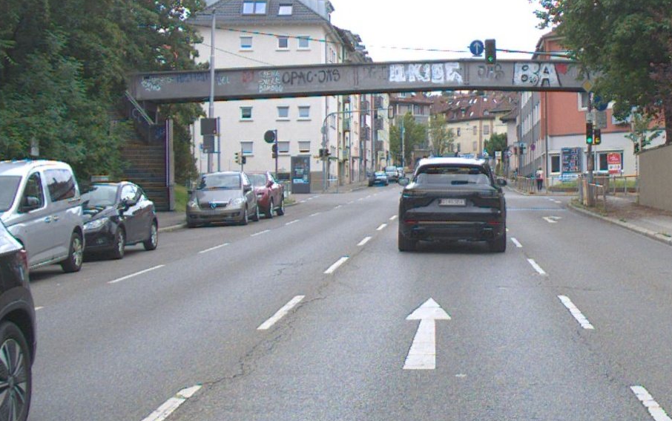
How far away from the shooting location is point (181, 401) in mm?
8217

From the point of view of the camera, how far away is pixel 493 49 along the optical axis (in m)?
47.4

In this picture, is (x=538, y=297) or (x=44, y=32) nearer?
(x=538, y=297)

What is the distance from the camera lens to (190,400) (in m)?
8.27

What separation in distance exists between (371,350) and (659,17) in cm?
2469

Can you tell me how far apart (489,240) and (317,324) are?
9280mm

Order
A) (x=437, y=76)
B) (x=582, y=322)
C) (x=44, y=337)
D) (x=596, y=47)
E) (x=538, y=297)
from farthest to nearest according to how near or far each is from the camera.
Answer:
(x=437, y=76)
(x=596, y=47)
(x=538, y=297)
(x=582, y=322)
(x=44, y=337)

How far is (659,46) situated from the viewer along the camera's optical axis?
36.2 metres

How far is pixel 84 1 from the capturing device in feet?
125

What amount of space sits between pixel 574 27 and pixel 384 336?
29.0 meters

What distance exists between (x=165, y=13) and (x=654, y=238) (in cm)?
4020

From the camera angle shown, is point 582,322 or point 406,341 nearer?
point 406,341

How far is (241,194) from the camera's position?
36.6 metres

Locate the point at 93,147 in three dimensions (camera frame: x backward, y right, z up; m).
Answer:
(-37.41, -7.29, 1.85)

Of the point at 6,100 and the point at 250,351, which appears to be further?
the point at 6,100

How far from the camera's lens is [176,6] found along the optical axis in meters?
62.4

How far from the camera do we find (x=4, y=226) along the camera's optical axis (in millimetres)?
7413

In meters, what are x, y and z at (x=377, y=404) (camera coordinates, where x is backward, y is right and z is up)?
(-7.97, 0.27, -1.21)

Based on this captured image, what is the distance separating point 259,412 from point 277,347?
2779 mm

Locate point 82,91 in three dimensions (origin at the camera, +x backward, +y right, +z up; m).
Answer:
(-35.14, -7.15, 3.23)

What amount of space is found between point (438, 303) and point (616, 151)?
63494 millimetres

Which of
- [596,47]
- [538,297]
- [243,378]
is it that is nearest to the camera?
[243,378]

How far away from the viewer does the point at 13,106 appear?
34694 mm
